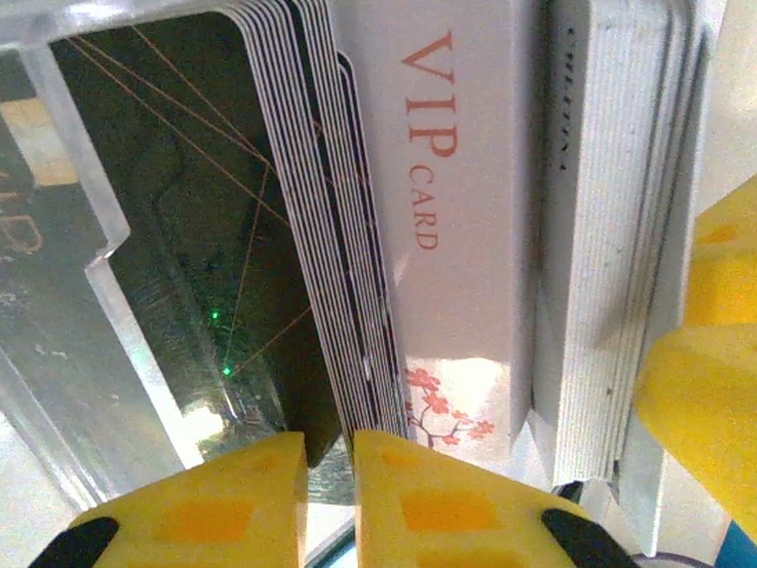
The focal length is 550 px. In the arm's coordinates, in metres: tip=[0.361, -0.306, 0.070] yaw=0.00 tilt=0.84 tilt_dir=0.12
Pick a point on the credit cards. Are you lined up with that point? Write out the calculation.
Credit cards: at (319, 201)
Where the gripper would land if lowered vertically: (328, 457)
Gap right in the image: about -0.008 m
Gap up in the image: about 0.048 m
Image right, in the arm's axes = (cos(yaw), sin(yaw)) = (cos(0.00), sin(0.00)) = (1.000, 0.000)
Image up, in the arm's axes = (-sin(yaw), cos(yaw)) = (0.000, 1.000)
Move = gap right * image right + gap up * image up = -0.008 * (1.000, 0.000) + 0.048 * (0.000, 1.000) = (-0.008, 0.048) m
New position = tip + move = (0.361, -0.306) + (-0.008, 0.048) = (0.353, -0.258) m
Length of the move = sqrt((-0.008)^2 + 0.048^2) = 0.049 m
Lined up (within 0.02 m)? 0.049 >= 0.02, so no
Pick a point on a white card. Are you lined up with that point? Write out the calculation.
White card: at (457, 201)
Where the gripper would land if lowered vertically: (328, 457)
Gap right in the image: about 0.010 m
Gap up in the image: about 0.046 m
Image right, in the arm's axes = (cos(yaw), sin(yaw)) = (cos(0.00), sin(0.00)) = (1.000, 0.000)
Image up, in the arm's axes = (-sin(yaw), cos(yaw)) = (0.000, 1.000)
Move = gap right * image right + gap up * image up = 0.010 * (1.000, 0.000) + 0.046 * (0.000, 1.000) = (0.010, 0.046) m
New position = tip + move = (0.361, -0.306) + (0.010, 0.046) = (0.371, -0.260) m
Length of the move = sqrt(0.010^2 + 0.046^2) = 0.047 m
Lined up (within 0.02 m)? 0.047 >= 0.02, so no
